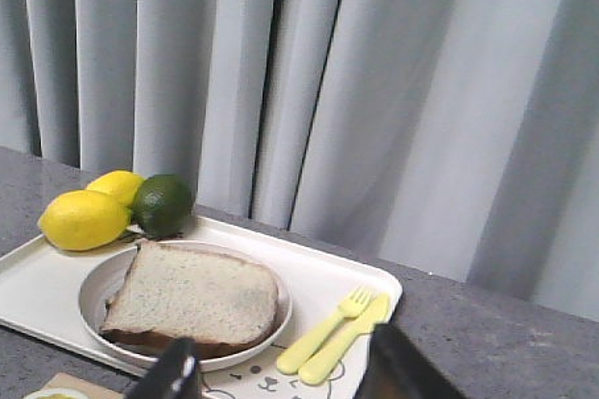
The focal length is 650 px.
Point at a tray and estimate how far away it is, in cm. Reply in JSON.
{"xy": [27, 290], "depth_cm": 62.4}
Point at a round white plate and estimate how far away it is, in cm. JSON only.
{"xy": [103, 282], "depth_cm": 61.8}
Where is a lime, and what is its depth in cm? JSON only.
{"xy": [162, 206], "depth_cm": 70.5}
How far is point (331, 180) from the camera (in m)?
0.763
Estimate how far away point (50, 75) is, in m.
0.871
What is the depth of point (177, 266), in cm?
58.7
